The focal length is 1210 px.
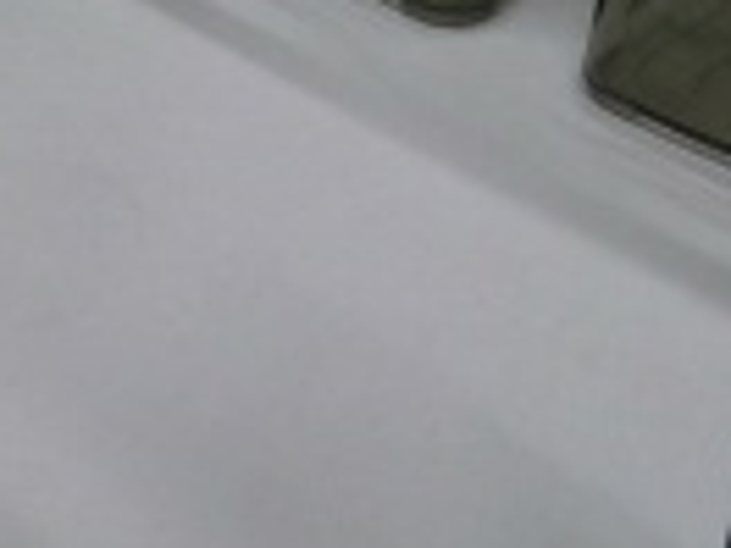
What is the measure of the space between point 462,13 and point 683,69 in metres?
0.05

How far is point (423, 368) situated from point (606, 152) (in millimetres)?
60

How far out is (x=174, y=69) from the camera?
0.752ft

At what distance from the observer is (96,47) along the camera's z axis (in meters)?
0.23

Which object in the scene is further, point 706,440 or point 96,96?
point 96,96

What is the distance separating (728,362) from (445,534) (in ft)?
0.17

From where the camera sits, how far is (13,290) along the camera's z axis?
187 mm

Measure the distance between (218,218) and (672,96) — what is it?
0.261 feet

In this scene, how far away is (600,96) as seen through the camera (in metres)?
0.23

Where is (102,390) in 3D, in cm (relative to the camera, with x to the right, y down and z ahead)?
(-3.9, 1.7, 17.3)

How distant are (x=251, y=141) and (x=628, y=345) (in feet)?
0.24

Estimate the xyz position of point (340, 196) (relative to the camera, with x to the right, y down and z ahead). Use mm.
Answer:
(-5, -13, 206)

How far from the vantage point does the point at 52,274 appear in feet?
0.62

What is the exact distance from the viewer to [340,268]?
0.19m

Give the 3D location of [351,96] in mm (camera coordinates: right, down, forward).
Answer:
(-4, -32, 226)

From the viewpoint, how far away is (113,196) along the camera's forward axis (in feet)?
0.67

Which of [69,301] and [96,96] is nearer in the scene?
[69,301]

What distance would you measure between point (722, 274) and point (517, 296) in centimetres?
3.2

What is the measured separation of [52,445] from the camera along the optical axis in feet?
0.54

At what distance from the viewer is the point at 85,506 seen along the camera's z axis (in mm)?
159
